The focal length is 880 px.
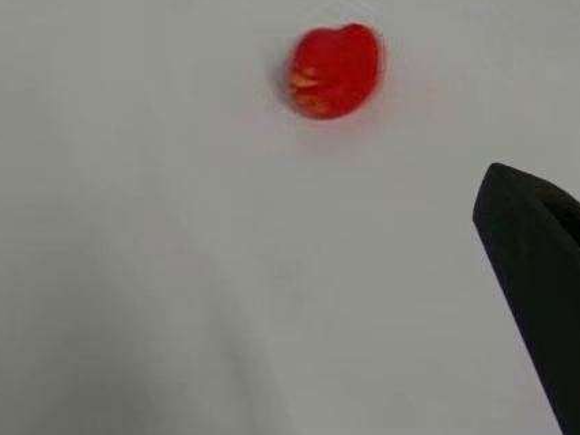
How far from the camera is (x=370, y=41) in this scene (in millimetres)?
429

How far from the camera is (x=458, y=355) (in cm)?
35.8

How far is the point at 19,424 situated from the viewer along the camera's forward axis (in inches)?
14.03

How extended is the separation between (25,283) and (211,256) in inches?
3.52

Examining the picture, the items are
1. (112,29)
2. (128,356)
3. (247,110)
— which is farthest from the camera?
(112,29)

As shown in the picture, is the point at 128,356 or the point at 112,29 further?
the point at 112,29

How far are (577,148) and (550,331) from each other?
31.0 cm

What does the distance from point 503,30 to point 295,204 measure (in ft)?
0.45

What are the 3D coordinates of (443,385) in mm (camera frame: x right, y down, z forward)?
(56, 64, 351)

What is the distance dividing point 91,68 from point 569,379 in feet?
1.34

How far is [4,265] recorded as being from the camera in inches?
15.98

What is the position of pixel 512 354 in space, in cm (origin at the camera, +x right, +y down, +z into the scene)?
(8.1, 5.2, 35.5)

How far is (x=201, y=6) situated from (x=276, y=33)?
0.05 metres

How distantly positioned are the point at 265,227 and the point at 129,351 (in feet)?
0.27

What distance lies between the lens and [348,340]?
0.37 metres

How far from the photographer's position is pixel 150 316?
1.253ft

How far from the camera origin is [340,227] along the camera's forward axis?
398 mm

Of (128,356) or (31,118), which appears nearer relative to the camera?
(128,356)

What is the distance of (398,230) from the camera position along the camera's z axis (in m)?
0.39

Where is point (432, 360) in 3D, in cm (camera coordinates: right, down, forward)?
(5.2, 5.5, 35.7)

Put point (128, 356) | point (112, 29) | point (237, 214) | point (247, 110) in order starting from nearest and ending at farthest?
1. point (128, 356)
2. point (237, 214)
3. point (247, 110)
4. point (112, 29)

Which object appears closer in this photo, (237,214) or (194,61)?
(237,214)

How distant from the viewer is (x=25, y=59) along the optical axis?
49.1cm
